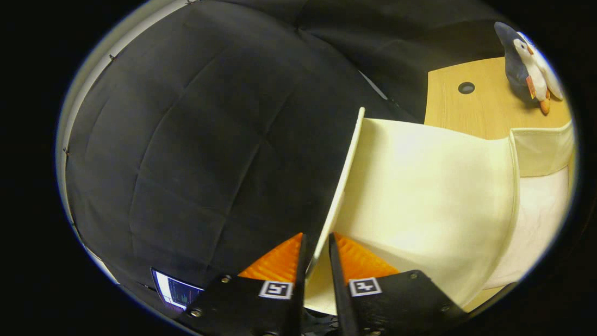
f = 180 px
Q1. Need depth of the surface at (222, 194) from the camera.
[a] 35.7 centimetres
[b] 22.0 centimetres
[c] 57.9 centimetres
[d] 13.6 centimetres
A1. [c]

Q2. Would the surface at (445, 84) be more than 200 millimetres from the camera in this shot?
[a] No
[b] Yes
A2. [b]

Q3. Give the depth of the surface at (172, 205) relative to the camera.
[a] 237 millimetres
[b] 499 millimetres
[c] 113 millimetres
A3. [b]

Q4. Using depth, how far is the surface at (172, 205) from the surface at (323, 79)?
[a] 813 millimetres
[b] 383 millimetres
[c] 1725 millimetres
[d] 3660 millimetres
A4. [a]

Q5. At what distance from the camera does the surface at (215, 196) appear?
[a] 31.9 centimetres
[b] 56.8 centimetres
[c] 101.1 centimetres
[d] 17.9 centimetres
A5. [b]

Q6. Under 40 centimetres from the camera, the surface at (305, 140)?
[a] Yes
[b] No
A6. [b]

